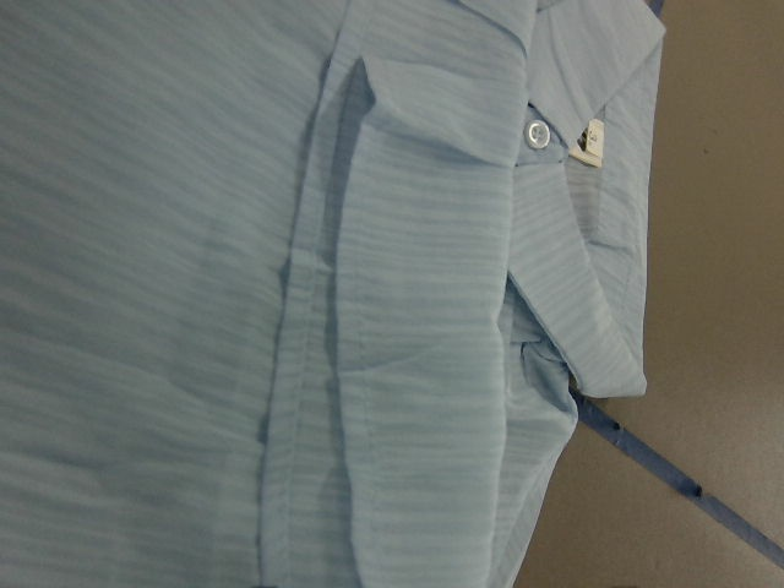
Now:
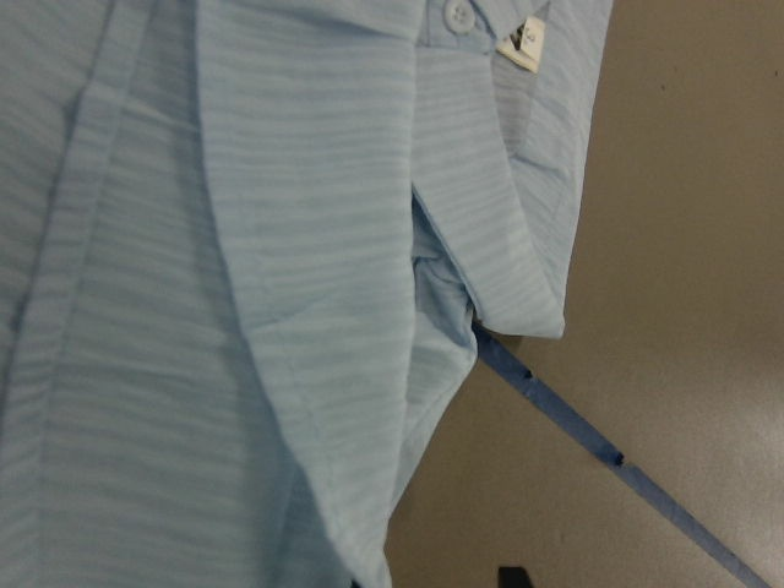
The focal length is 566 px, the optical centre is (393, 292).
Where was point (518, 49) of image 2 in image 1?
[585, 150]
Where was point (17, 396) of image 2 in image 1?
[269, 491]
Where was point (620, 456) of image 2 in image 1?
[699, 488]
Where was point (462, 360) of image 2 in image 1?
[568, 424]
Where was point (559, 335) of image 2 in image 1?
[642, 392]
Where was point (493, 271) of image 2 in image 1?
[585, 346]
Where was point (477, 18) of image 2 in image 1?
[551, 134]
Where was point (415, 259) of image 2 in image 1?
[522, 343]
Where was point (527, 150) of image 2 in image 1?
[600, 235]
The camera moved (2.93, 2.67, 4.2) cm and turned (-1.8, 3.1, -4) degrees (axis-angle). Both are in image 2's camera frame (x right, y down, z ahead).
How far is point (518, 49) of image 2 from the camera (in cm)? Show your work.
Match in image 1: (585, 150)
Lens distortion: small
Without the rotation = (585, 150) rotated by (1.8, -3.1, 4) degrees = (563, 146)
Shift in y = 146 - 49 = 97 px
Pixels from centre = 146 - 292 = -146 px
Depth = (focal length * move down - pixels from centre * move ahead) / shift = (566 * 2.67 - (-146) * 4.2) / 97 = (1511.22 - (-613.2)) / 97 = 2124.42 / 97 = 21.9 cm
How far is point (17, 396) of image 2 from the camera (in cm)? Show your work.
Match in image 1: (269, 491)
Lens distortion: small
Without the rotation = (269, 491) rotated by (1.8, -3.1, 4) degrees = (225, 464)
Shift in x = 225 - 17 = 208 px
Pixels from centre = 225 - 393 = -168 px
Depth = (focal length * move right - pixels from centre * move ahead) / shift = (566 * 2.93 - (-168) * 4.2) / 208 = (1658.38 - (-705.6)) / 208 = 2363.98 / 208 = 11.4 cm
